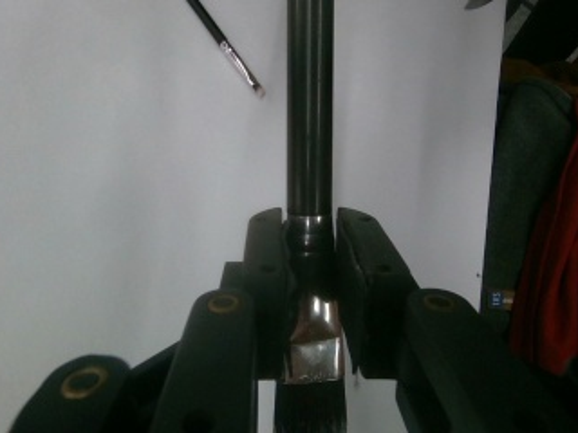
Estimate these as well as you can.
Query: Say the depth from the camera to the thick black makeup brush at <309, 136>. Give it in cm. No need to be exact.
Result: Approx. 8cm
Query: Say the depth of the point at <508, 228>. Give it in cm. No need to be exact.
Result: Approx. 29cm
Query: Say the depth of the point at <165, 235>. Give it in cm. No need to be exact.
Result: Approx. 19cm
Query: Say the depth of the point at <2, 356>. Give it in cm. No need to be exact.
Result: Approx. 17cm
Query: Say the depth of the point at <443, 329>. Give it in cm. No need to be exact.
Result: Approx. 6cm
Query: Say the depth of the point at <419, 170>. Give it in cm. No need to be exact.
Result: Approx. 22cm
